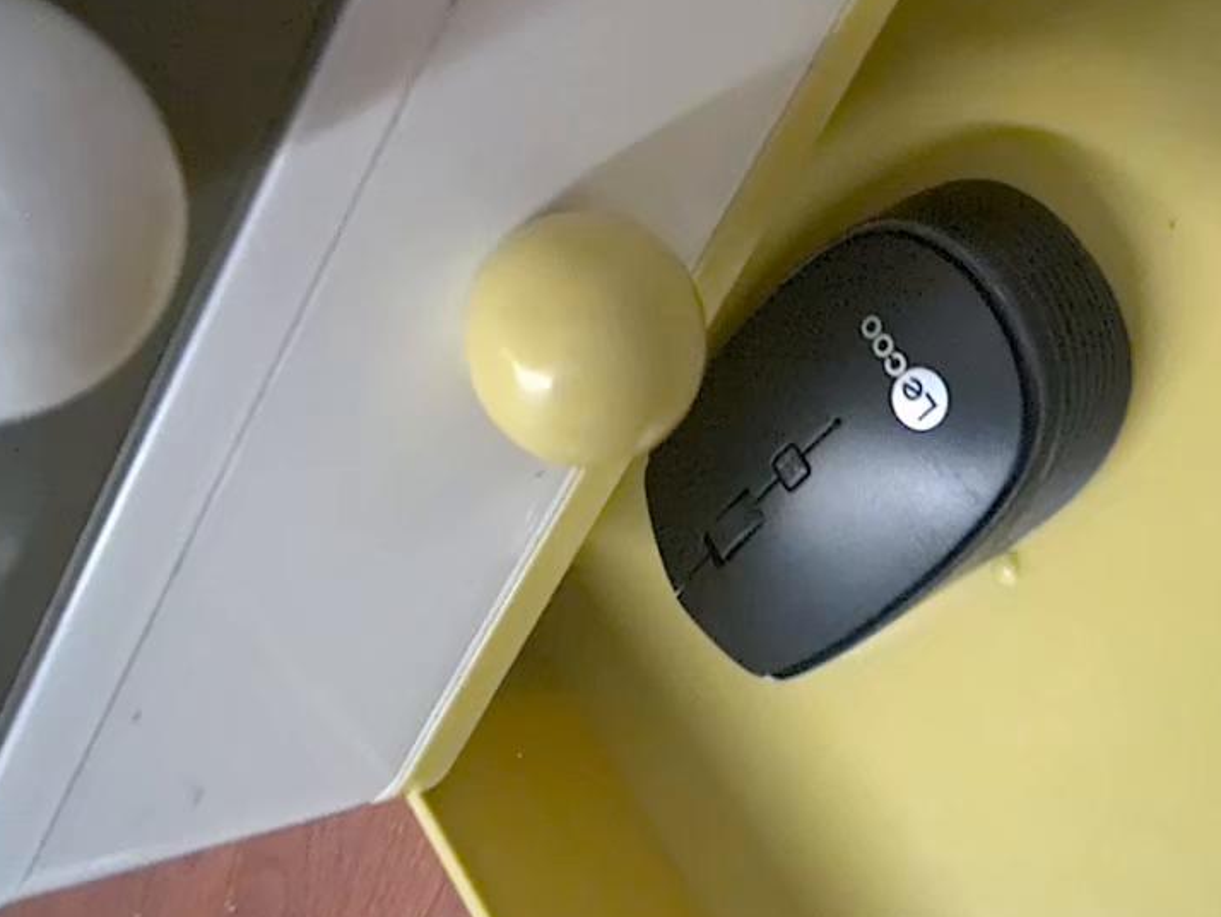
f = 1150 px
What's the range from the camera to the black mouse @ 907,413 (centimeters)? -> Roughly 18.9 centimeters.
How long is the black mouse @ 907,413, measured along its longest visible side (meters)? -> Roughly 0.094 meters.
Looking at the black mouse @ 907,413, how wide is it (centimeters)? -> Roughly 5.5 centimeters.
